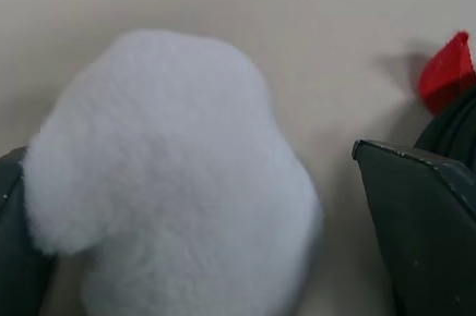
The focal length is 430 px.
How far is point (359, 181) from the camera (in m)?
0.110
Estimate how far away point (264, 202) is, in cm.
7.4
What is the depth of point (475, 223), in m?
0.063
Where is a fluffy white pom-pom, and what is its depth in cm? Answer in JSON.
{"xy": [175, 182], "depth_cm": 6.9}
